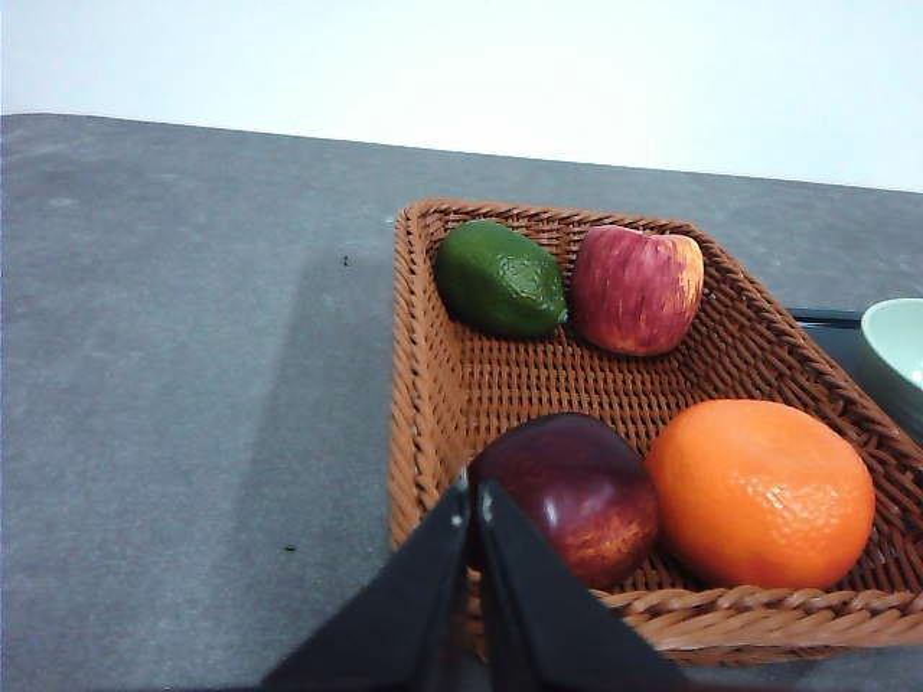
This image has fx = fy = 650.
Input: Scanning the photo from top to bottom, do you reach the streaked red apple after the dark red fruit at pixel (568, 496)?
Output: no
Input: If the orange fruit at pixel (760, 493) were shoved sideways into the dark red fruit at pixel (568, 496), which side of the orange fruit at pixel (760, 493) would take the hit, left or right, as the camera sees it?
Output: left
Input: Reading the image from its top edge downward, does the orange fruit at pixel (760, 493) come before the streaked red apple?
Output: no
Input: If the dark red fruit at pixel (568, 496) and the orange fruit at pixel (760, 493) traded places, would the orange fruit at pixel (760, 493) end up to the left or right of the dark red fruit at pixel (568, 496)?
Output: left
